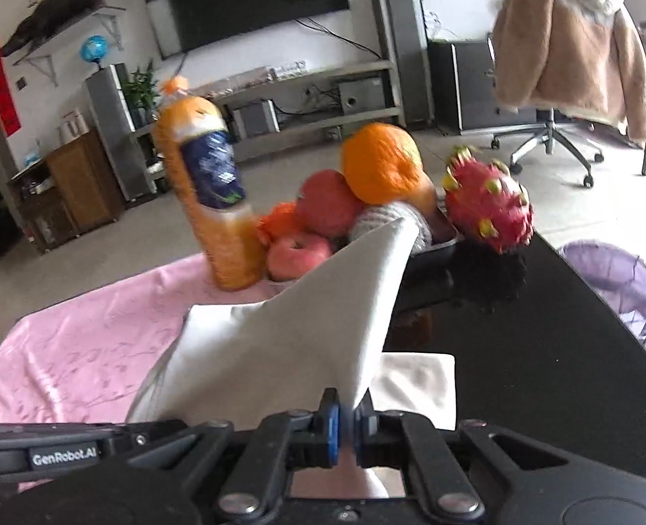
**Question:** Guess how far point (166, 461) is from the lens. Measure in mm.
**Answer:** I'd estimate 69 millimeters.

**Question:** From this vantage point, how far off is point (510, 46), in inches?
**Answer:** Close to 42.3 inches.

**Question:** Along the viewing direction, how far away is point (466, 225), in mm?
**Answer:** About 420 millimeters from the camera.

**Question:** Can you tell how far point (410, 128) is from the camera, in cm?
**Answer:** Roughly 223.0 centimeters from the viewpoint.

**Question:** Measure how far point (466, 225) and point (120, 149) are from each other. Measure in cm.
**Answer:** ~235.2 centimeters

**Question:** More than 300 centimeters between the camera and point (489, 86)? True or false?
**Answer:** False.

